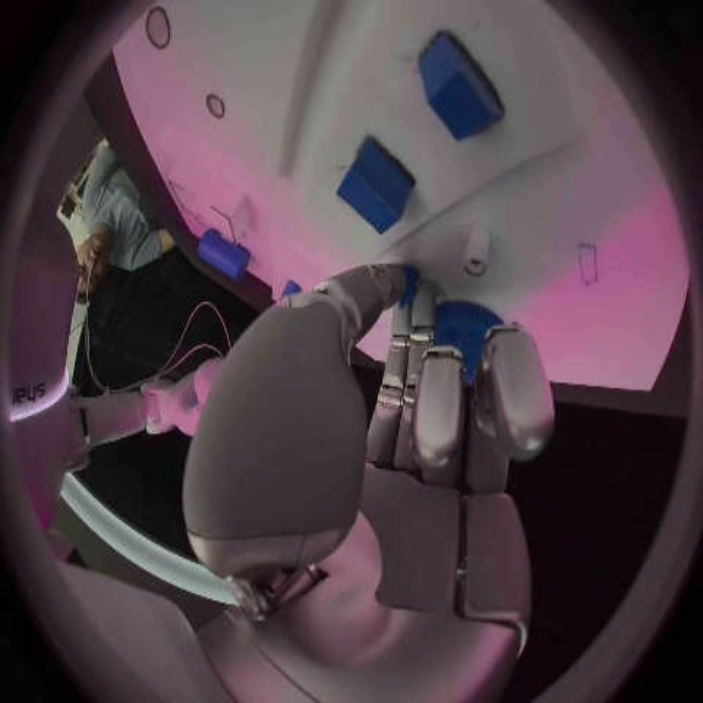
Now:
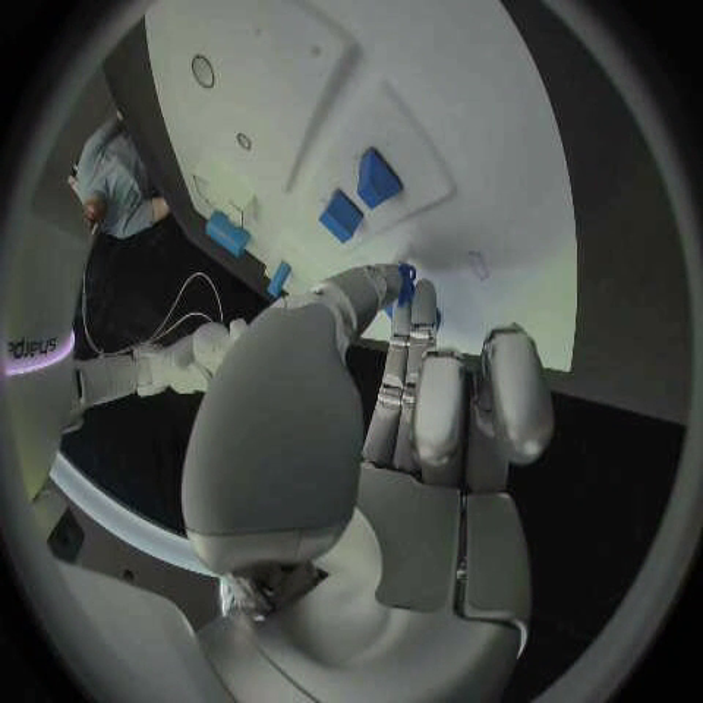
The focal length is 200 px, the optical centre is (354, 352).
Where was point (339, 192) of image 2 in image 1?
[370, 142]
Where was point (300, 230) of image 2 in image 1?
[310, 233]
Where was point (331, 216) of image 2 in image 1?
[361, 179]
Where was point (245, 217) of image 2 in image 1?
[236, 227]
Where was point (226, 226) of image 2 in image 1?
[220, 244]
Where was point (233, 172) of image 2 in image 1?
[212, 162]
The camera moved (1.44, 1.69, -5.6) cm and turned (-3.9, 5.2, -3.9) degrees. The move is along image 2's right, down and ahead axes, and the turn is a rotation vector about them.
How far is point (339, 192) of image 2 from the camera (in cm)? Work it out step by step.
Same point in image 1: (370, 142)
Lens distortion: too large to triangulate
Depth by eye ≈ 10.7 cm
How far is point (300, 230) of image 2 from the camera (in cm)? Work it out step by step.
Same point in image 1: (310, 233)
Lens distortion: too large to triangulate
Depth by eye ≈ 17.9 cm
